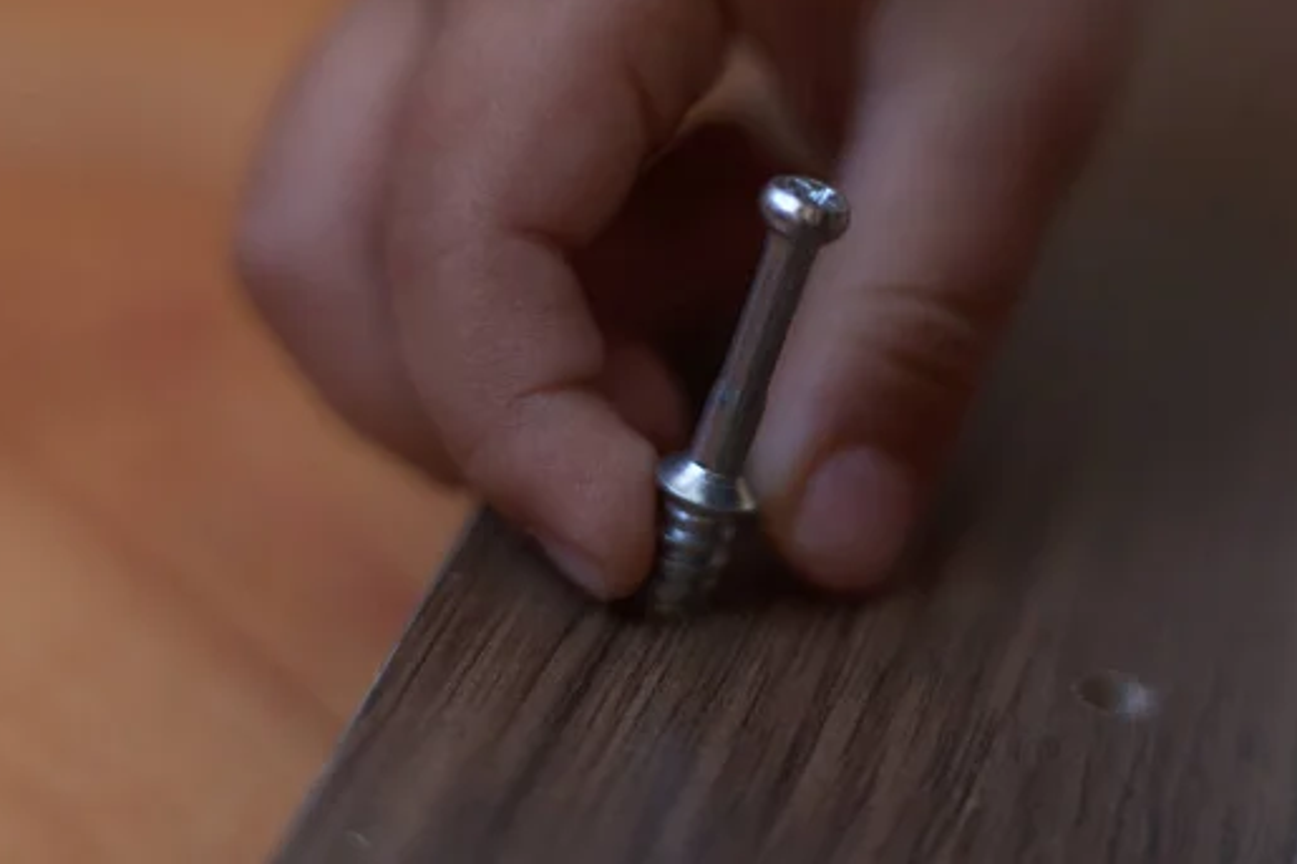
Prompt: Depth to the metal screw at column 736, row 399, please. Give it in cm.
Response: 19.5 cm

